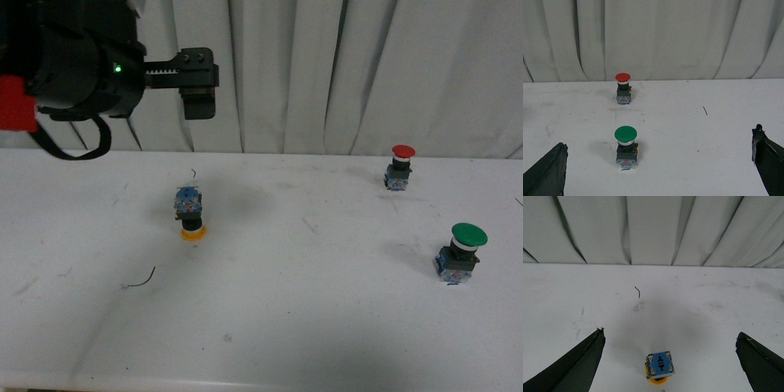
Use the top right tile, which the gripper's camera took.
**Longest side of the red button at (622, 89) — how long? Tell me briefly.**
The longest side of the red button at (622, 89) is approximately 8.1cm.

**Would the red button at (622, 89) go between two walls 4.7cm apart? True or false?**
True

**What's the camera depth reading for the green button at (625, 146)? Tell me briefly.**
The depth of the green button at (625, 146) is 38.3cm.

**Depth to the red button at (622, 89), please. Tell me briefly.**
From the lens, the red button at (622, 89) is about 57.2cm away.

